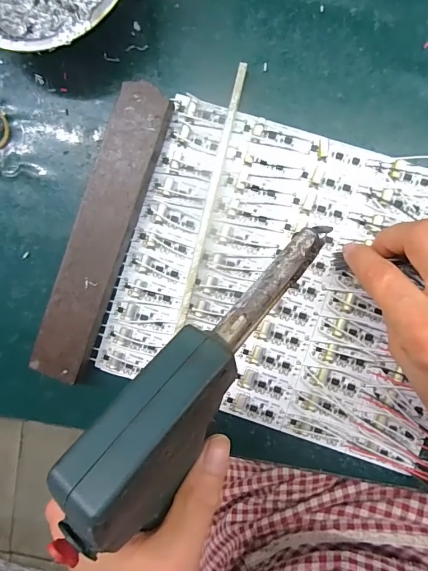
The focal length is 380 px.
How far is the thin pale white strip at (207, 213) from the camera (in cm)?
25.4
